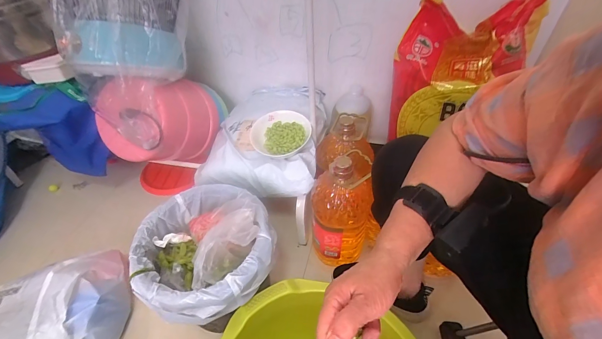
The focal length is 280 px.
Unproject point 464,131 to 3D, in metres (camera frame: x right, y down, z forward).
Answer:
(0.194, -0.044, 0.332)

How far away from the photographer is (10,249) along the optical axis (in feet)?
3.286

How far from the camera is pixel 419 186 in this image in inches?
13.40

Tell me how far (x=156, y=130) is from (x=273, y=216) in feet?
1.486

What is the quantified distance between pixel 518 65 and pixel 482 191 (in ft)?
1.503

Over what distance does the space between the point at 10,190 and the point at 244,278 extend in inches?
48.46

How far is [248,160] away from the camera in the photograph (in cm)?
80.6

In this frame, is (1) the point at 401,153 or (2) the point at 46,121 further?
(2) the point at 46,121

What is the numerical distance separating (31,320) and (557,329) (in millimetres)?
893

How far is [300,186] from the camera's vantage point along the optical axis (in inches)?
29.85

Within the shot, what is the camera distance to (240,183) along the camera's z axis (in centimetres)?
81.3

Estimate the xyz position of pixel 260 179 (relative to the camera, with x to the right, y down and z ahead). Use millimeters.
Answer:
(-111, 29, 772)

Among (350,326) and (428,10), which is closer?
(350,326)

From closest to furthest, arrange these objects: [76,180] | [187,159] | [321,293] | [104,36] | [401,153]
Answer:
[401,153]
[321,293]
[104,36]
[187,159]
[76,180]

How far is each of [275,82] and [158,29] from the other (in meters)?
0.491

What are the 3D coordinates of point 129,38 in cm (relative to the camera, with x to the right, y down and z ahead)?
(-42.0, -32.1, 68.7)

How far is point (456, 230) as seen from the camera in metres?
0.311

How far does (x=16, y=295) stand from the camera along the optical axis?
2.050 ft

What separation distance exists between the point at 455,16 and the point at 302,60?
51.1 cm

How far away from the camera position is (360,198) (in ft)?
2.267

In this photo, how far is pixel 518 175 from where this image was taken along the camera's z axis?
0.974 feet

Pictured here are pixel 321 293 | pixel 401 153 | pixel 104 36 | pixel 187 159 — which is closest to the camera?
pixel 401 153

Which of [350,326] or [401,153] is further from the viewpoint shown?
[401,153]
